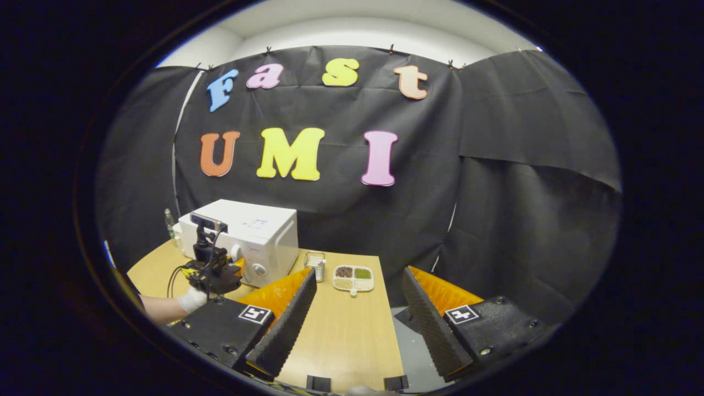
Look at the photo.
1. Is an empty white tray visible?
No.
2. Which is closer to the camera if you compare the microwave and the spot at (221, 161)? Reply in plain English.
Of the two, the microwave and the spot at (221, 161), the one nearest the camera is the microwave.
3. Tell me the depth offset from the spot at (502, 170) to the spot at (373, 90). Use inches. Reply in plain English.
The depth offset of the spot at (373, 90) relative to the spot at (502, 170) is 9.4 inches.
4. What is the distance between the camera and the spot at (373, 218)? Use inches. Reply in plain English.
The camera is separated from the spot at (373, 218) by 36.5 inches.
